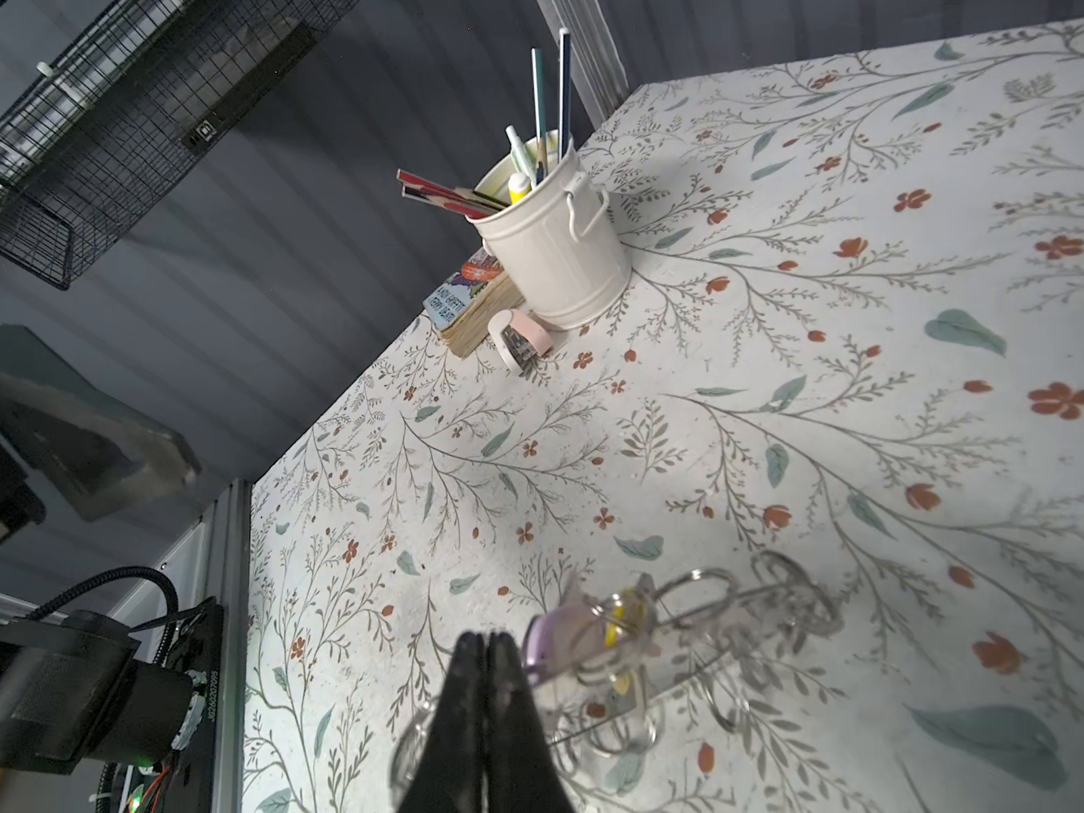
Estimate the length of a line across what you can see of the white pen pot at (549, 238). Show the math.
Real span ≈ 11.0 cm
Edges: (527, 194), (610, 305)
Span in pixels = √((610 - 527)² + (305 - 194)²) = 139 px
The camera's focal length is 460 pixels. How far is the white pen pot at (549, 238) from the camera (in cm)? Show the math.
Distance = focal length × real span / span in pixels = 460 × 11.0 / 139 = 36.4 cm
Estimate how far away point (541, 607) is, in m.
0.262
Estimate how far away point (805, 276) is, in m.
0.283
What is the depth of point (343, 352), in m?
0.647
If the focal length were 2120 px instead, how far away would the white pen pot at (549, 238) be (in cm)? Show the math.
Distance = focal length × real span / span in pixels = 2120 × 11.0 / 139 = 167.8 cm
